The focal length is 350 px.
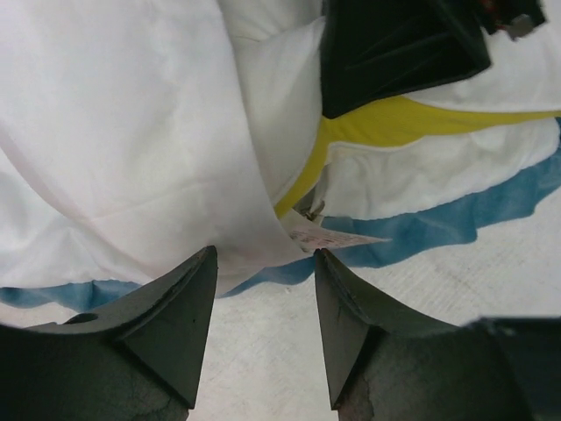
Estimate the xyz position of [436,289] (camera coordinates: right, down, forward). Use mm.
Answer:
(122, 58, 267)

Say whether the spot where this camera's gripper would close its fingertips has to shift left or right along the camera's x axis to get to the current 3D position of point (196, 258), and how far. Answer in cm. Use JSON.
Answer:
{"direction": "left", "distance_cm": 2.5}

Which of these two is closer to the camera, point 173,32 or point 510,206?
point 173,32

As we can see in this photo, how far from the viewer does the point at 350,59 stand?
14.8 centimetres

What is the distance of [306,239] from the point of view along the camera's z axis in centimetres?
20.0

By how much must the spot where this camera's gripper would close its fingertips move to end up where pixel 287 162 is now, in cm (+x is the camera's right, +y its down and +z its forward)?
(0.9, -4.2, 0.9)

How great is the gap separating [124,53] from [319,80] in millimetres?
84

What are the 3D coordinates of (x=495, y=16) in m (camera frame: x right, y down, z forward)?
(0.074, -0.068, 0.116)

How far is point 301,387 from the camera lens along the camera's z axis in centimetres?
27.5

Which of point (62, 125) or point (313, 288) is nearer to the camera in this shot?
point (62, 125)

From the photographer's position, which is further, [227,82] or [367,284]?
[227,82]

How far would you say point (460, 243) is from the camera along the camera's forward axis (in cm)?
25.6

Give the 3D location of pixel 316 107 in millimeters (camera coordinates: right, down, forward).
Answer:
(17, -51, 161)

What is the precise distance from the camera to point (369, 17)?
13.0cm

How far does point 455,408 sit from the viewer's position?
3.8 cm

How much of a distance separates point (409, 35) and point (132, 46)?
11.0 cm

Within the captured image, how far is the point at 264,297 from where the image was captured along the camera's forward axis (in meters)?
0.260

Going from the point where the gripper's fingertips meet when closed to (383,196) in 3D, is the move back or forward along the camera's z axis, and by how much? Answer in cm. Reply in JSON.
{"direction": "forward", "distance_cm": 7.9}

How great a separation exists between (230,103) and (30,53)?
7.9 cm

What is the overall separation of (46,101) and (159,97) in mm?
45

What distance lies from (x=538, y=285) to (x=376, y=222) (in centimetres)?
15.5

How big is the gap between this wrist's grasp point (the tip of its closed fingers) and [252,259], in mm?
35

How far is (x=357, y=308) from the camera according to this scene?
0.082 metres

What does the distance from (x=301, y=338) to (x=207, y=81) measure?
0.203 m

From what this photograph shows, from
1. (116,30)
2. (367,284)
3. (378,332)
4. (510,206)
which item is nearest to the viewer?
(378,332)

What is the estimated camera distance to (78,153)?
141mm

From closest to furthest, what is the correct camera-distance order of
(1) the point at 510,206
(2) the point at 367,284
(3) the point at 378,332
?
1. (3) the point at 378,332
2. (2) the point at 367,284
3. (1) the point at 510,206
